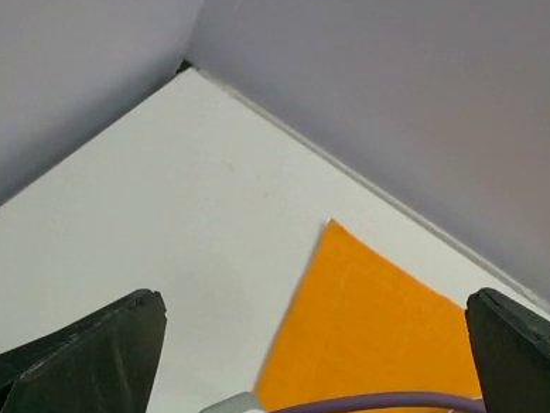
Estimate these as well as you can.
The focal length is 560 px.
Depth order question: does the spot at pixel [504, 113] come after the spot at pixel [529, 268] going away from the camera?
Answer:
no
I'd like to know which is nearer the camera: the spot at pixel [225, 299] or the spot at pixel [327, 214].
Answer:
the spot at pixel [225, 299]
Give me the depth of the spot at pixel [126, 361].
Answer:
about 128 mm
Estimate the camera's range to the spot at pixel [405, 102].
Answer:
about 726 mm
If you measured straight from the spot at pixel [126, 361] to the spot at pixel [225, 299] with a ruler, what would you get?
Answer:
about 416 mm
